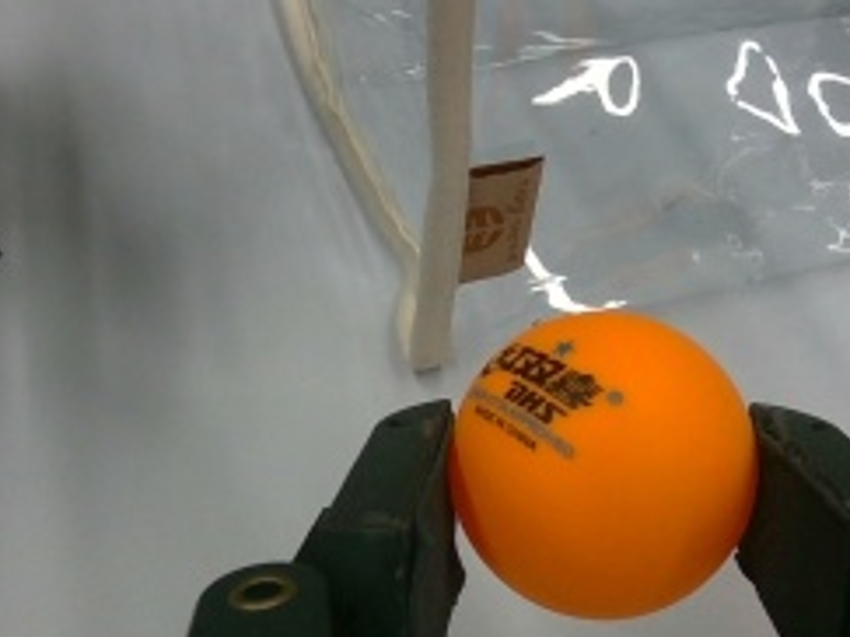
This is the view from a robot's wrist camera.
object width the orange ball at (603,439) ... 0.032 metres.
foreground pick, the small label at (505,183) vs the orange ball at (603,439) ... The orange ball.
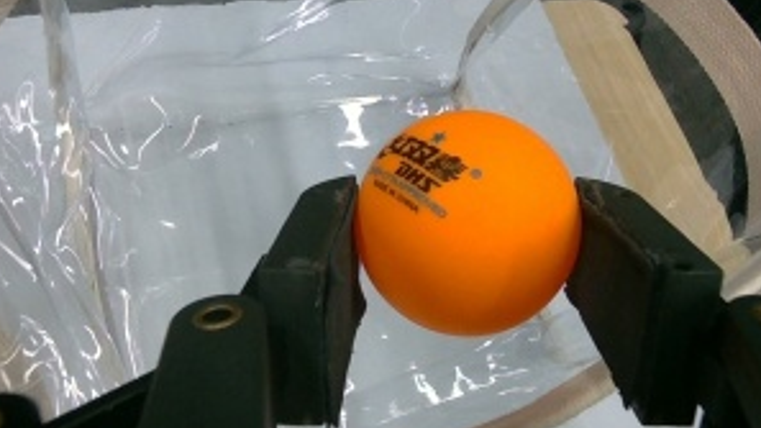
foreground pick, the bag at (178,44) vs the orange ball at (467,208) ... The orange ball.
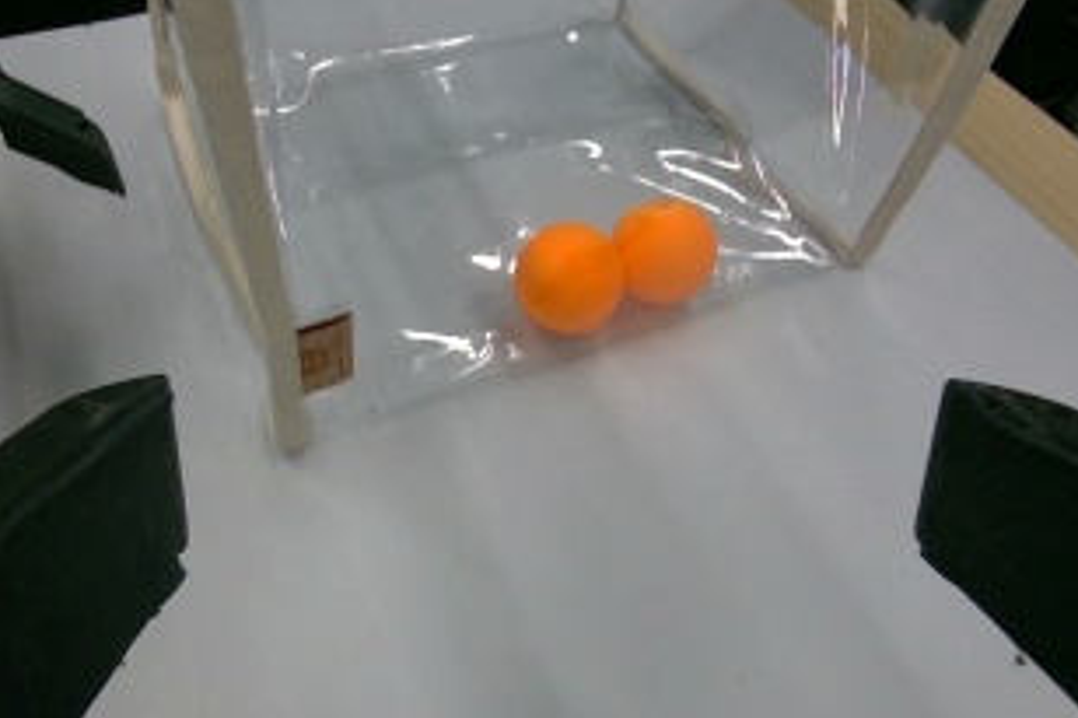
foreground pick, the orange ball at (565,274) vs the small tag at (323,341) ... The small tag.
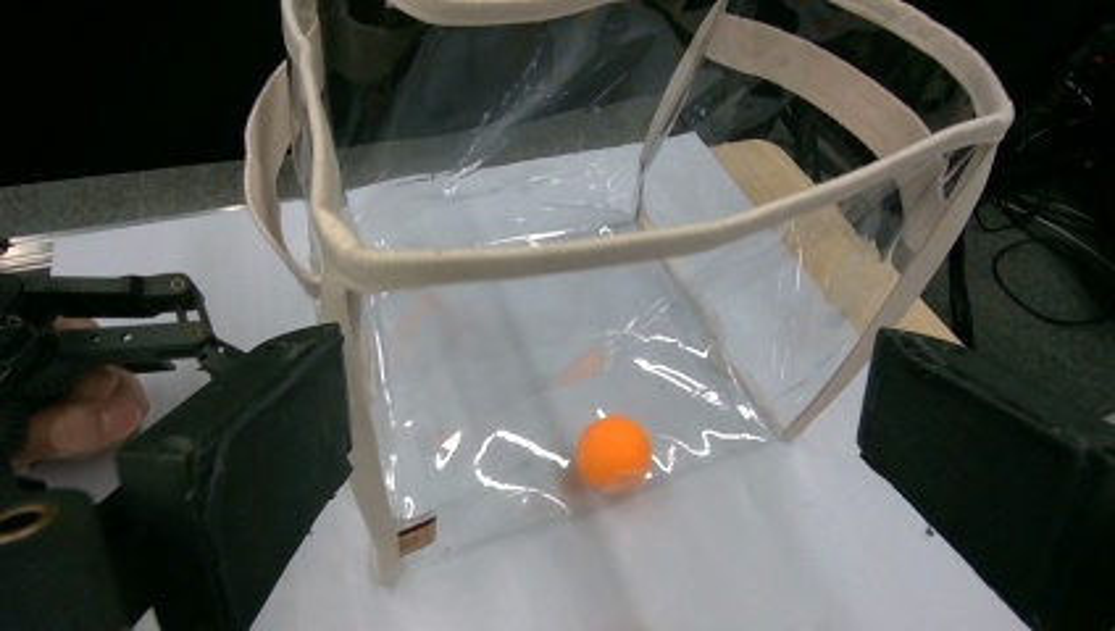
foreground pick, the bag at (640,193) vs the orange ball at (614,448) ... The orange ball.
